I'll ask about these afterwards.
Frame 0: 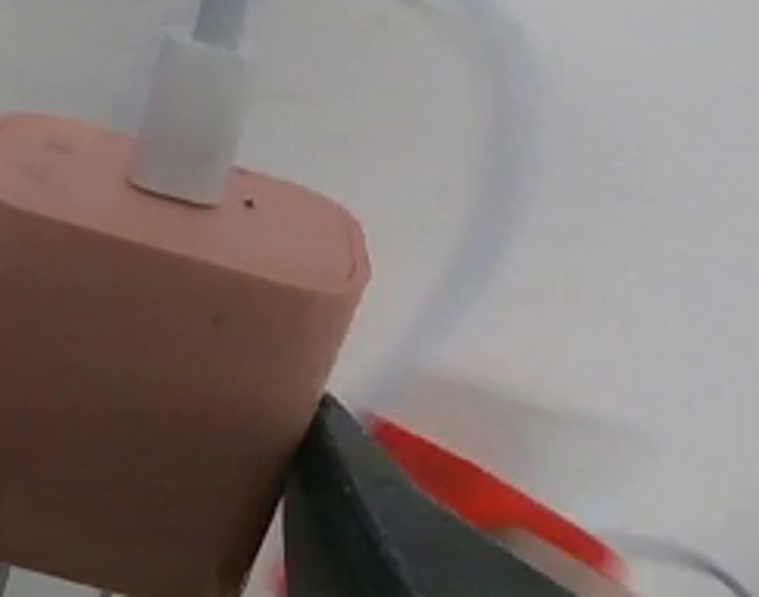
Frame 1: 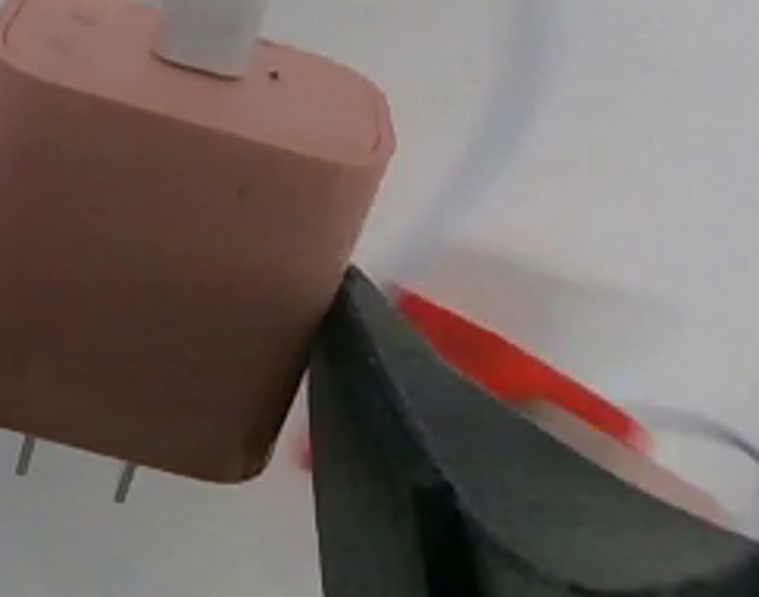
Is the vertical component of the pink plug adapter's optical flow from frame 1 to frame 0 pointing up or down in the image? down
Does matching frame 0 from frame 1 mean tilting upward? yes
